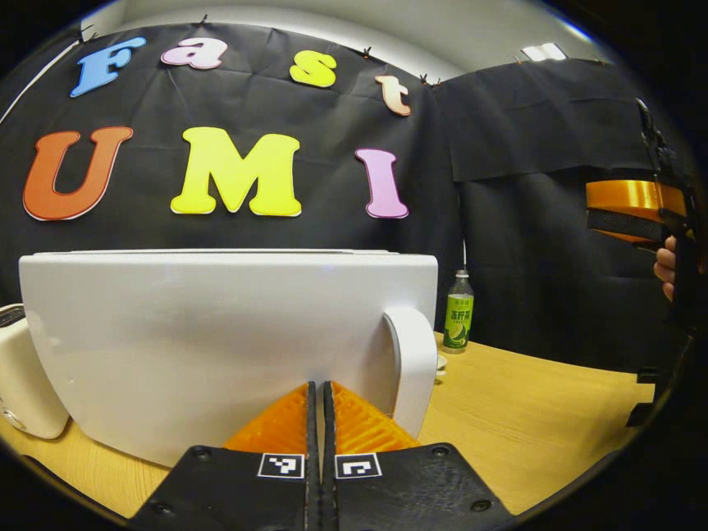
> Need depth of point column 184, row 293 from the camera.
About 11.1 cm.
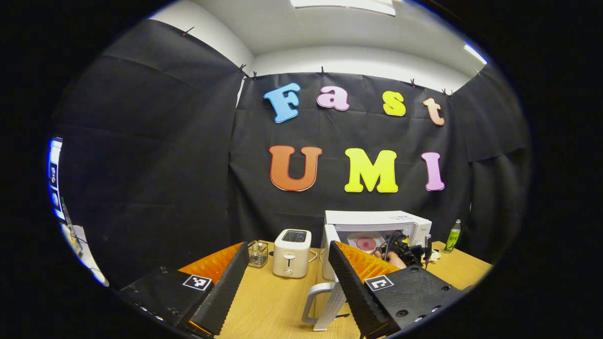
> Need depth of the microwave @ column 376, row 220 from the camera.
About 50.2 cm.
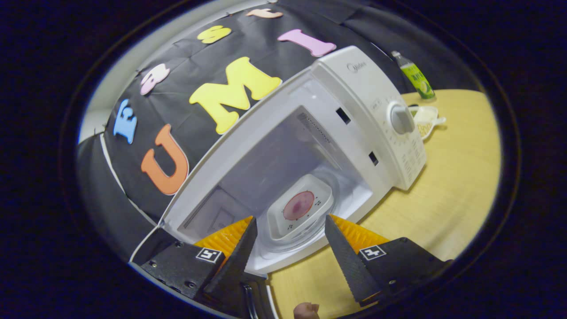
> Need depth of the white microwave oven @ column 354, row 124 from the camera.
About 15.8 cm.
